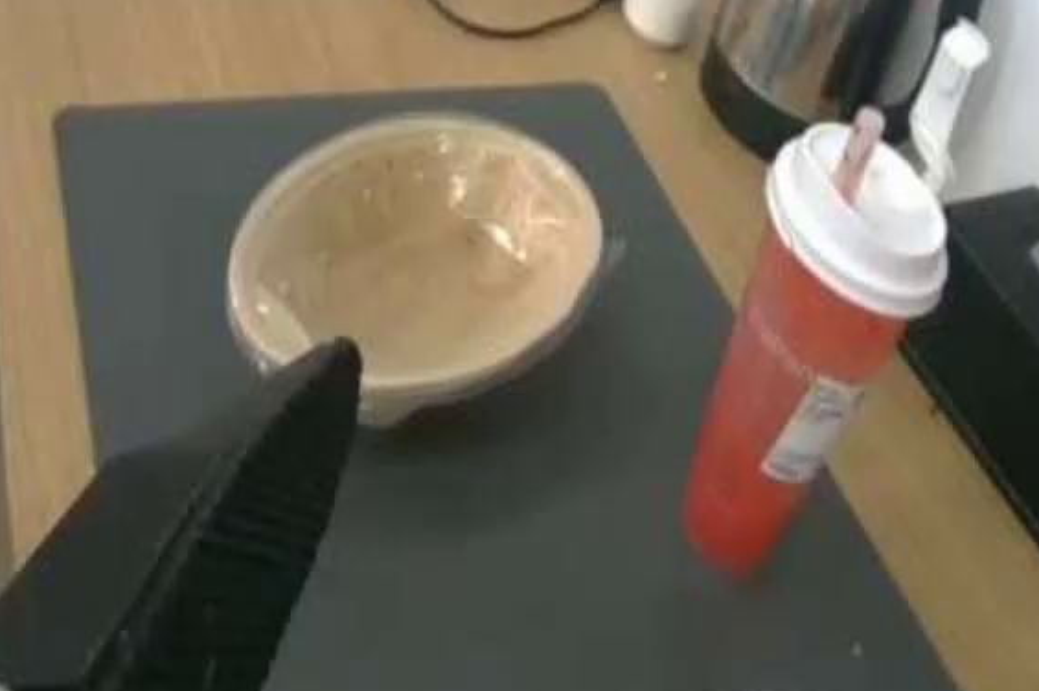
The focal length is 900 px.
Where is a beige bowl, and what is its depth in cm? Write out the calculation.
Location: (416, 254)
Edges: (232, 328), (593, 195)
Apparent size = sqrt((593 - 232)^2 + (328 - 195)^2) = 385 px
Physical size ≈ 21.5 cm
Depth = focal length * physical size / apparent size = 900 * 21.5 / 385 = 50.3 cm
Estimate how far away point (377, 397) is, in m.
0.42
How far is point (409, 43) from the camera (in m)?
0.71
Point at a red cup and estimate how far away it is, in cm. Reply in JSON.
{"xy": [808, 355], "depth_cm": 41.4}
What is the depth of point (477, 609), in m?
0.44
